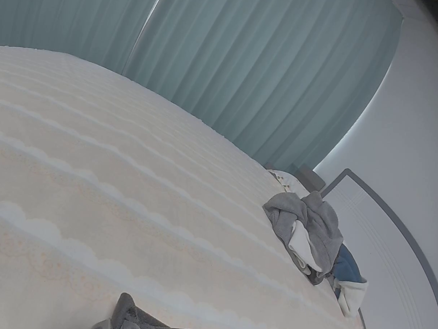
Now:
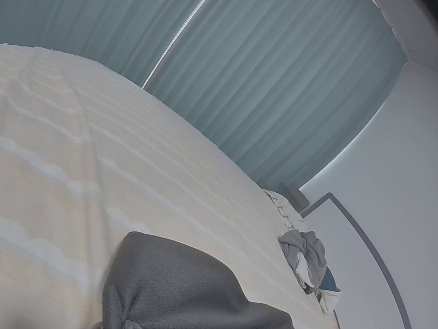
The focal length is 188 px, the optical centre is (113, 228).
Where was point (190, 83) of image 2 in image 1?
[172, 61]
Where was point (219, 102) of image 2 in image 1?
[205, 77]
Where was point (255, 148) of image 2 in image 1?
[254, 125]
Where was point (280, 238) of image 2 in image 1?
[267, 204]
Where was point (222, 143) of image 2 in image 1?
[215, 122]
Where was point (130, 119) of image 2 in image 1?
[23, 74]
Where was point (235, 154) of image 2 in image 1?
[232, 133]
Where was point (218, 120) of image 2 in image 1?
[208, 98]
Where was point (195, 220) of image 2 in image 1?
out of view
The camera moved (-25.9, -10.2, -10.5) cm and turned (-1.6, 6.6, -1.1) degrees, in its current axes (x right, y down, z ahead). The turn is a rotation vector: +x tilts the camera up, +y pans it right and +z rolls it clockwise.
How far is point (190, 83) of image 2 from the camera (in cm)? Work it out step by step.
Match in image 1: (172, 61)
Lens distortion: too large to triangulate
Depth by eye ~ 111.2 cm
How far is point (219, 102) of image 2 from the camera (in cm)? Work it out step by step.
Match in image 1: (205, 77)
Lens distortion: too large to triangulate
Depth by eye ~ 113.9 cm
